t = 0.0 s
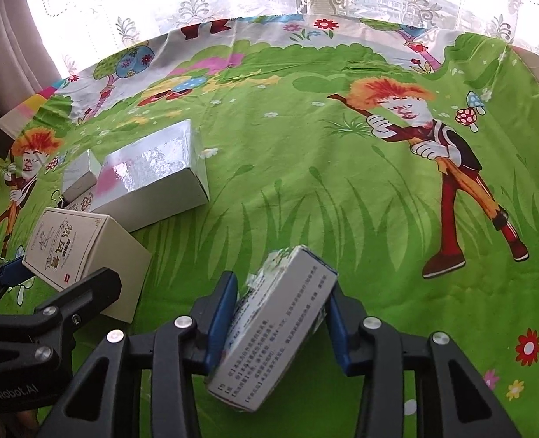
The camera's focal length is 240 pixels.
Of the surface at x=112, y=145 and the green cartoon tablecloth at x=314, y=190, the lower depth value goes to the green cartoon tablecloth at x=314, y=190.
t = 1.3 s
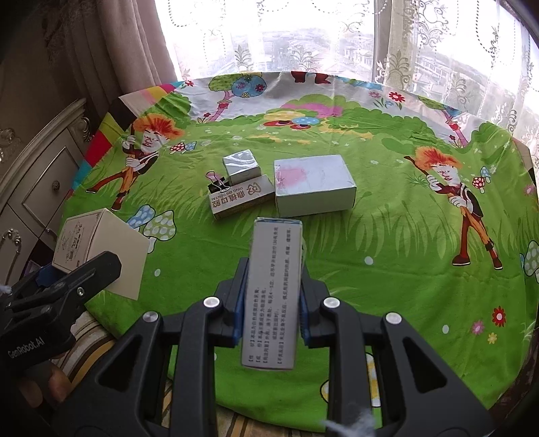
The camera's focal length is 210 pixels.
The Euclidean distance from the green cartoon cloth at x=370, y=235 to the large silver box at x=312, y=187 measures 8.4 centimeters.
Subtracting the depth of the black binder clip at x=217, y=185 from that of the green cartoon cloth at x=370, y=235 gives -5.3 centimeters.
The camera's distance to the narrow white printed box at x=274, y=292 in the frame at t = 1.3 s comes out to 8.4 centimeters.
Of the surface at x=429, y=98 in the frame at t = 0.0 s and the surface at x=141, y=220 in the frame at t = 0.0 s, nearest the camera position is the surface at x=141, y=220 in the frame at t = 0.0 s.
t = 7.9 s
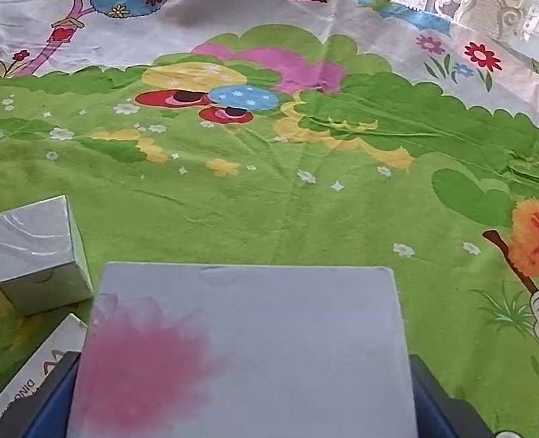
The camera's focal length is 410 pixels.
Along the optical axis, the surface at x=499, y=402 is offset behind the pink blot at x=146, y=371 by 7.7 centimeters.
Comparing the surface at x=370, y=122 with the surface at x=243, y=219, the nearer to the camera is the surface at x=243, y=219.
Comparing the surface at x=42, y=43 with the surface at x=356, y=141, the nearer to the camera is the surface at x=356, y=141.
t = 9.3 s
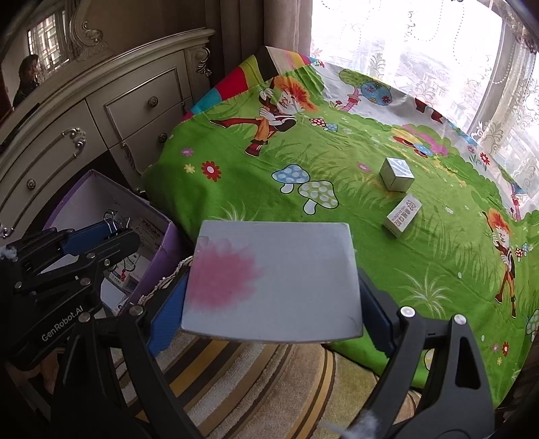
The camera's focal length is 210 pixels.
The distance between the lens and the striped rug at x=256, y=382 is 10.8 centimeters.
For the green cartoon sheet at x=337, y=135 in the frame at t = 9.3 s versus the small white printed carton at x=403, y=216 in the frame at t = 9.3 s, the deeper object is the green cartoon sheet.
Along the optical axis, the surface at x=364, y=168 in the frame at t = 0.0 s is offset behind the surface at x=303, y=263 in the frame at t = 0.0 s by 7.7 centimeters.
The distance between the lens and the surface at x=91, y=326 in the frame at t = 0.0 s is 12.5 centimeters.
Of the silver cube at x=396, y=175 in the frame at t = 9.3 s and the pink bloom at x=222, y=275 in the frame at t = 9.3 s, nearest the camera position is the pink bloom.
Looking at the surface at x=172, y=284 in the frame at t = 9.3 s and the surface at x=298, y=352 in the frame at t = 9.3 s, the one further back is the surface at x=298, y=352 in the frame at t = 9.3 s.
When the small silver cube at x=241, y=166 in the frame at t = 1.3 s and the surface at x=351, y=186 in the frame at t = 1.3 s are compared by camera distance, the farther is the small silver cube at x=241, y=166 in the frame at t = 1.3 s.
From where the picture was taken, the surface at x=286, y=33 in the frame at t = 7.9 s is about 38.0 centimeters away.
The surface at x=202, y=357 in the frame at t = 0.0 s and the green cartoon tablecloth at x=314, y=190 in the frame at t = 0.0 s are 12.8 centimeters apart.
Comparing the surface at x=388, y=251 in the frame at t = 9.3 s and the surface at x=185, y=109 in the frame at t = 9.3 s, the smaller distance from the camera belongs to the surface at x=388, y=251 in the frame at t = 9.3 s.
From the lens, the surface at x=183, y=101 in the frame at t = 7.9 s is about 31.0 centimeters away.
